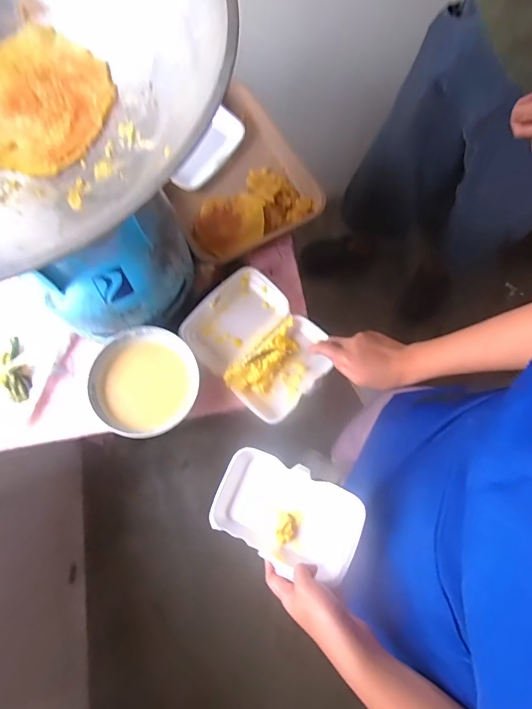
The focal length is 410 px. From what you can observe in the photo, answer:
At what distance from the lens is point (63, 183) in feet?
1.367

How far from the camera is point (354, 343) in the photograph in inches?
21.84

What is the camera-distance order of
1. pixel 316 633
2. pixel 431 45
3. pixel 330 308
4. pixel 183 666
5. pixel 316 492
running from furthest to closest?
pixel 330 308, pixel 183 666, pixel 431 45, pixel 316 492, pixel 316 633

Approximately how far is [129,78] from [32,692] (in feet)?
4.738

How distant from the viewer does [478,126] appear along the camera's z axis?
719 millimetres

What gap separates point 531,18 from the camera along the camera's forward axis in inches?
22.67

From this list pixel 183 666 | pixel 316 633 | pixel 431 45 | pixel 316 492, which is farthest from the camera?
pixel 183 666

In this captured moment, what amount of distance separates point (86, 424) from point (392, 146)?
2.581 ft

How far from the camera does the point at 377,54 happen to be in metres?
1.236

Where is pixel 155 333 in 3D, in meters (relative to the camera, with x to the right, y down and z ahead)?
(-0.179, -0.034, 0.672)

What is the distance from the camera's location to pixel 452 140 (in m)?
0.768

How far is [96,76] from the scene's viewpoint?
0.437 meters

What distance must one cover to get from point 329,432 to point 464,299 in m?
0.746

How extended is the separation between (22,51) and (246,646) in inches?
58.89

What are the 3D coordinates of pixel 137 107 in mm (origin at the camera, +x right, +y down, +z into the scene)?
(-129, -249, 423)

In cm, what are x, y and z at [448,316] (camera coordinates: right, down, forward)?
(70.9, -14.7, 159.4)

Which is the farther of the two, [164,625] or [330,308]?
[330,308]

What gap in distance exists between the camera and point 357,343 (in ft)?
1.816

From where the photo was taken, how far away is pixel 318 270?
4.994 feet

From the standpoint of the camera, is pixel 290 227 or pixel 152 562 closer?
pixel 290 227

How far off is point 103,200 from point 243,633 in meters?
1.355

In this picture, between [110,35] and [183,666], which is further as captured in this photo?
[183,666]

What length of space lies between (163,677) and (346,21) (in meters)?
1.943
